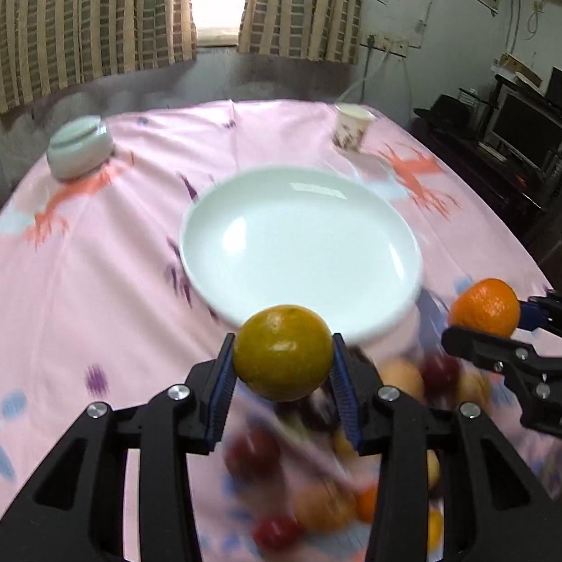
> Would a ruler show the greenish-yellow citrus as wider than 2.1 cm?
yes
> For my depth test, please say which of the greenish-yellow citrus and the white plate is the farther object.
the white plate
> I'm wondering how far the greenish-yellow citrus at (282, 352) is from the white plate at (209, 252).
~21.0 cm
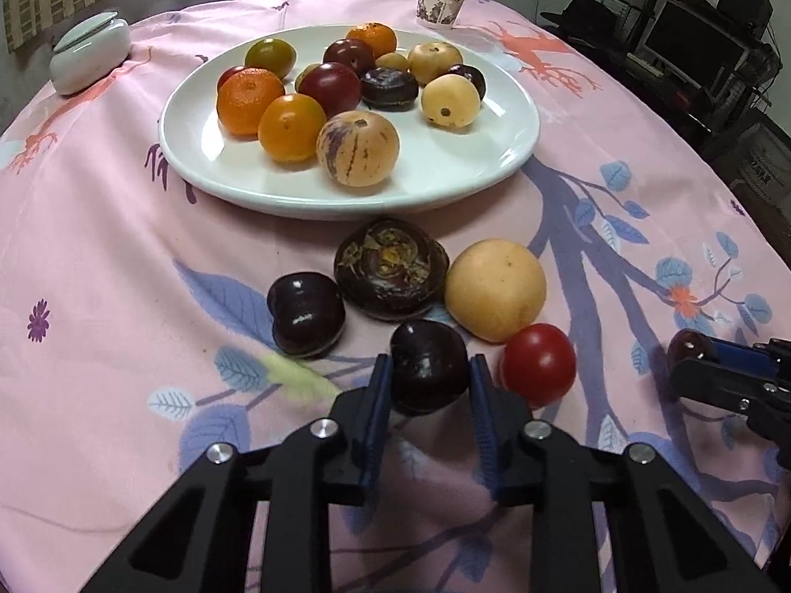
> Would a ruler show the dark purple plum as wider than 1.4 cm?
yes
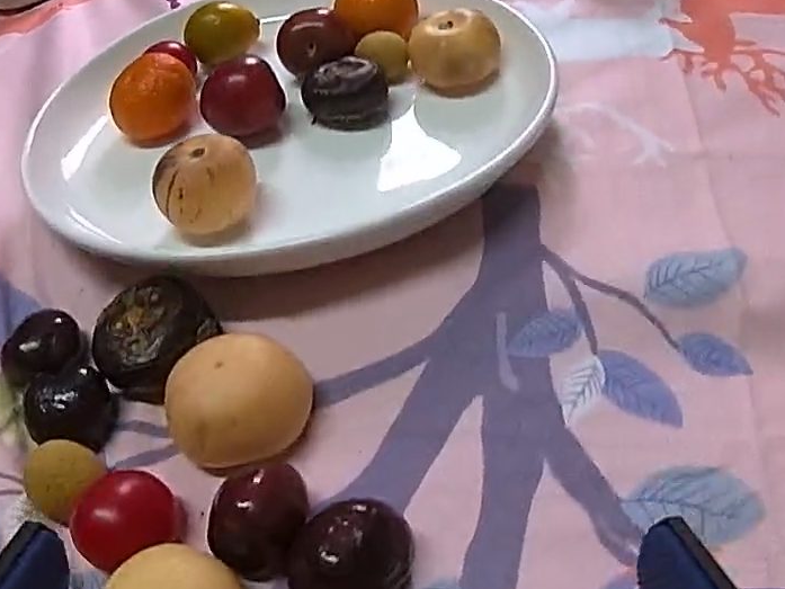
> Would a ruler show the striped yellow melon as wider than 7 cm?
no
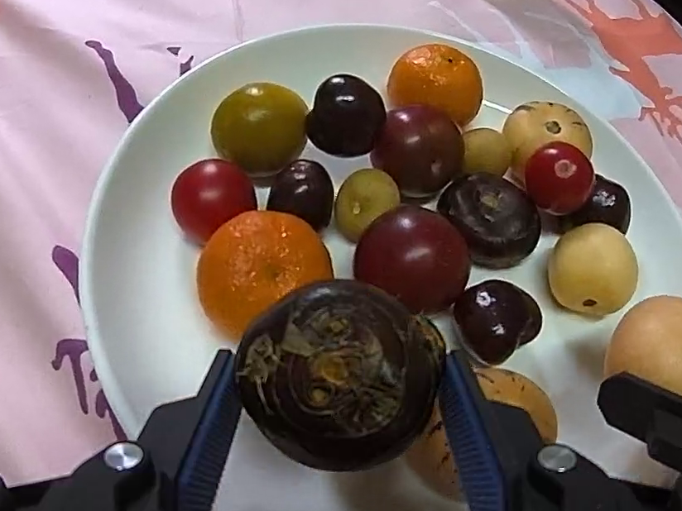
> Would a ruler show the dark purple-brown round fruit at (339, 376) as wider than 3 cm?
yes
